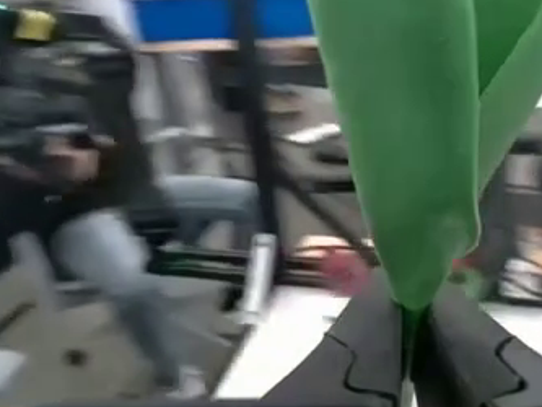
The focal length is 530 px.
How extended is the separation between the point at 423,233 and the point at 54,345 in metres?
2.290

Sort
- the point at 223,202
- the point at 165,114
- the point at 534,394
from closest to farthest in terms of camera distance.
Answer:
the point at 534,394 < the point at 223,202 < the point at 165,114

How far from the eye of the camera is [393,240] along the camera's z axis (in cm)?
8.2

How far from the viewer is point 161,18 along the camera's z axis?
8.205 ft

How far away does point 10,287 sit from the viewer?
2.578m

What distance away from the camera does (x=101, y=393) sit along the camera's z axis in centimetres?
186.4

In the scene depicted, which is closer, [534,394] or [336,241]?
[534,394]

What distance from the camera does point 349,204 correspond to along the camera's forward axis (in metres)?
1.209

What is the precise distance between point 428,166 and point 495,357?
0.095 ft

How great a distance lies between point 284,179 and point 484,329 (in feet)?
2.599

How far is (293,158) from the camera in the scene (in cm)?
132.3

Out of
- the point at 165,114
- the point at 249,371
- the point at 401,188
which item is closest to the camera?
the point at 401,188

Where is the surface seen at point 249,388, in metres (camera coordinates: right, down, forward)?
(-0.027, 0.259, 0.753)

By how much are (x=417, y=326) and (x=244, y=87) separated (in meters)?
0.733

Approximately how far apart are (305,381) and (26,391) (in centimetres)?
214.5

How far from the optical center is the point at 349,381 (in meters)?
0.061

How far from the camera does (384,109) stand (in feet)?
0.243

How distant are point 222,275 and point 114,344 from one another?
124.6 centimetres

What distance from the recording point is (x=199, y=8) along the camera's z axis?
8.008ft

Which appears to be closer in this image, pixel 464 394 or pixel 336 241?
pixel 464 394

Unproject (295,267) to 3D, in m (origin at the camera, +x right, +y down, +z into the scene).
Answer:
(0.049, 0.120, 0.992)

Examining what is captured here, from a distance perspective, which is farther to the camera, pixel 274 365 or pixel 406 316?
pixel 274 365

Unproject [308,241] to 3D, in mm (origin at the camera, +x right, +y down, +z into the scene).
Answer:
(80, 77, 1072)
